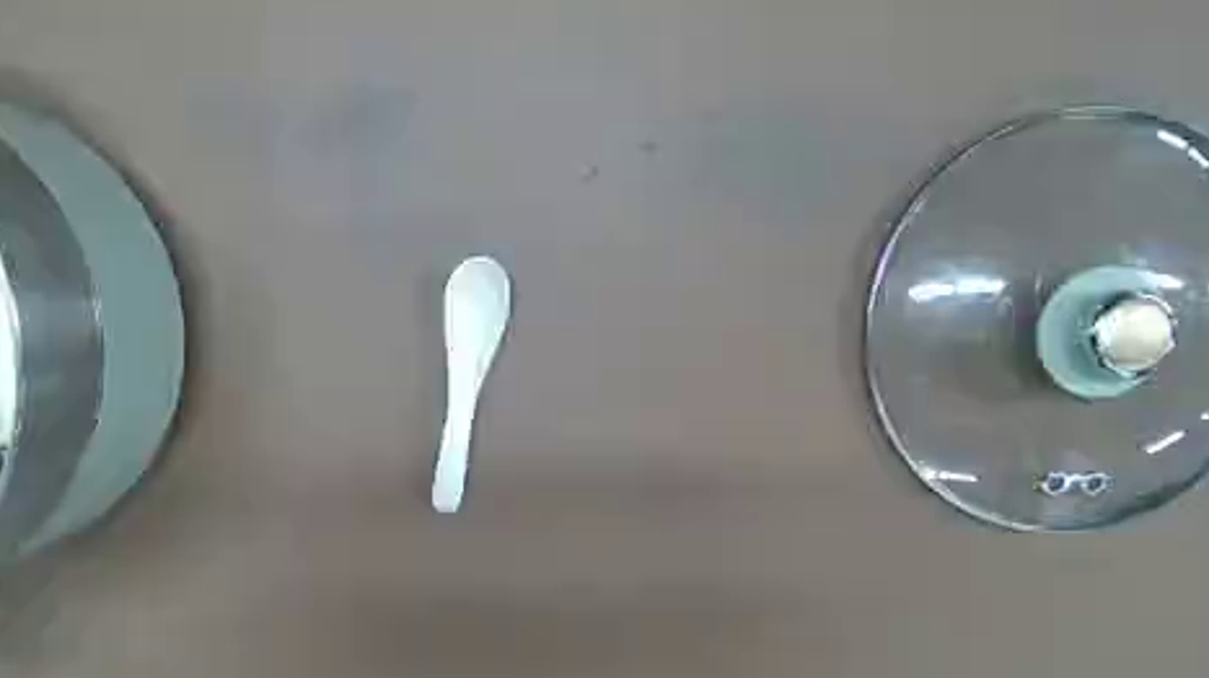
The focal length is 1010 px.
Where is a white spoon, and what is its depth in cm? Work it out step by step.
Position in the image: (477, 293)
Endpoints: (465, 486), (480, 257)
Size in the image = √((480 - 465)² + (486 - 257)²) = 229 px
Physical size ≈ 13.2 cm
Distance = focal length × physical size / size in the image = 1010 × 13.2 / 229 = 58.2 cm
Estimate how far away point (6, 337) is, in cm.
39.4
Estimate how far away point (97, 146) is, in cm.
55.2
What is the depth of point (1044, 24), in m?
0.537
